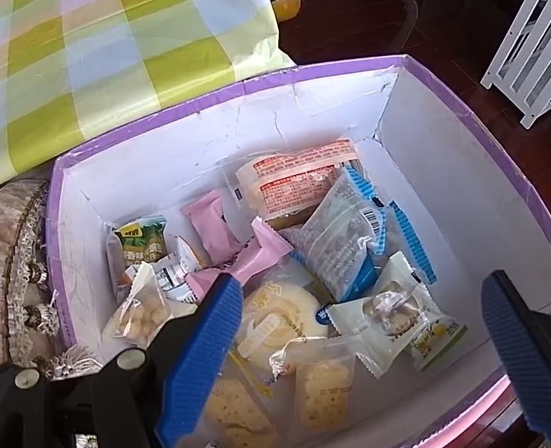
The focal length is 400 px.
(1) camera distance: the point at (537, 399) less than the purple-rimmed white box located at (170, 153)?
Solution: Yes.
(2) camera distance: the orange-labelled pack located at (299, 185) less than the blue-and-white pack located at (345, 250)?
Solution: No.
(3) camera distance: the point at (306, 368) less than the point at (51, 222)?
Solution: No.
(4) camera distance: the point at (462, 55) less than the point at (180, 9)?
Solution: No.
